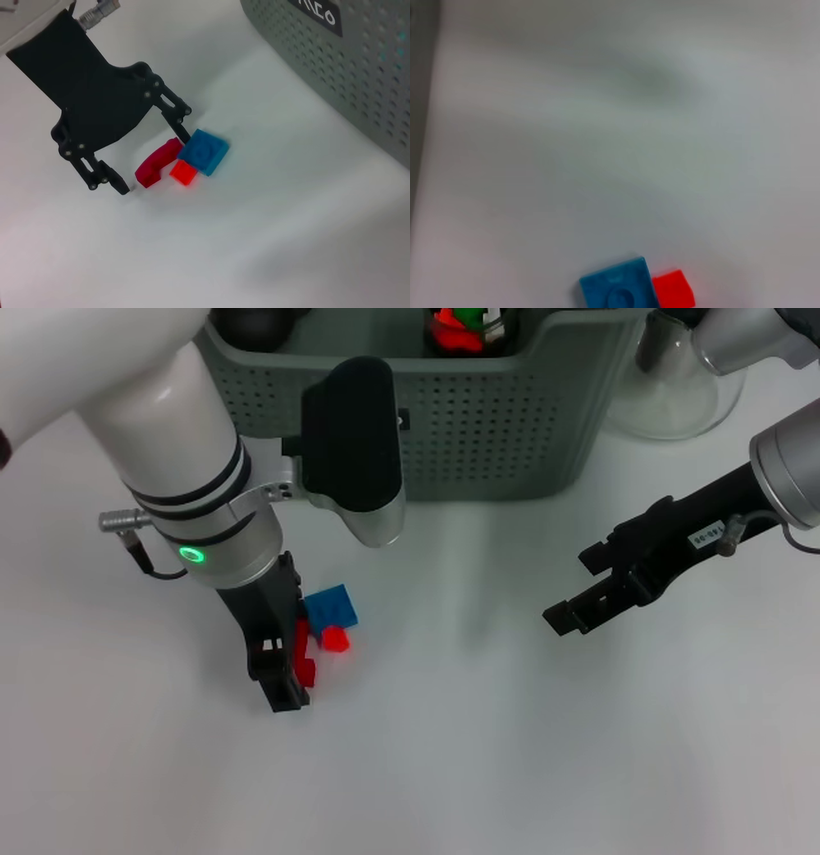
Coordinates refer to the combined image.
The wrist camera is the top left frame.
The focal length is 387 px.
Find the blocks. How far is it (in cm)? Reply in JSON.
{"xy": [184, 165], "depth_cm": 32.0}
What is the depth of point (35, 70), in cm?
22.8
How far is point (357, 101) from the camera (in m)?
0.26
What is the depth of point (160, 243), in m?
0.31
